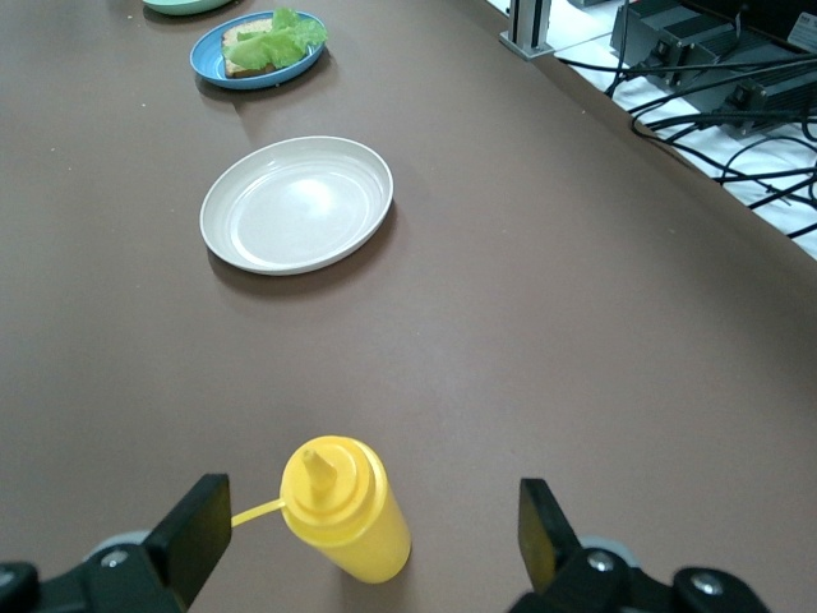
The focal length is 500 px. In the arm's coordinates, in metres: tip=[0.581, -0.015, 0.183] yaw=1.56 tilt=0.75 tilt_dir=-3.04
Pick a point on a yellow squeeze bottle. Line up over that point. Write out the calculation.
Yellow squeeze bottle: pixel (338, 505)
Going straight down, the gripper lands at: (425, 573)
Error right in the picture ≈ -0.022 m
Error up in the picture ≈ 0.005 m
Picture right, in the arm's axes = (cos(yaw), sin(yaw)) = (cos(1.56), sin(1.56)) = (0.011, 1.000)
Picture up, in the arm's axes = (-sin(yaw), cos(yaw)) = (-1.000, 0.011)
Move = error right · picture right + error up · picture up = -0.022 · (0.011, 1.000) + 0.005 · (-1.000, 0.011) = (-0.005, -0.022) m
Goal = tip + move = (0.581, -0.015) + (-0.005, -0.022) = (0.576, -0.037) m
Length of the move = √((-0.005)² + (-0.022)²) = 0.023 m
Lined up before moving (within 0.02 m)? 0.023 ≥ 0.02, so no
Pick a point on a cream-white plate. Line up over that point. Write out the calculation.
Cream-white plate: pixel (296, 204)
Going straight down, the gripper lands at: (425, 573)
Error right in the picture ≈ -0.127 m
Error up in the picture ≈ 0.353 m
Picture right, in the arm's axes = (cos(yaw), sin(yaw)) = (cos(1.56), sin(1.56)) = (0.011, 1.000)
Picture up, in the arm's axes = (-sin(yaw), cos(yaw)) = (-1.000, 0.011)
Move = error right · picture right + error up · picture up = -0.127 · (0.011, 1.000) + 0.353 · (-1.000, 0.011) = (-0.354, -0.123) m
Goal = tip + move = (0.581, -0.015) + (-0.354, -0.123) = (0.227, -0.138) m
Length of the move = √((-0.354)² + (-0.123)²) = 0.375 m
Lined up before moving (within 0.02 m)? 0.375 ≥ 0.02, so no
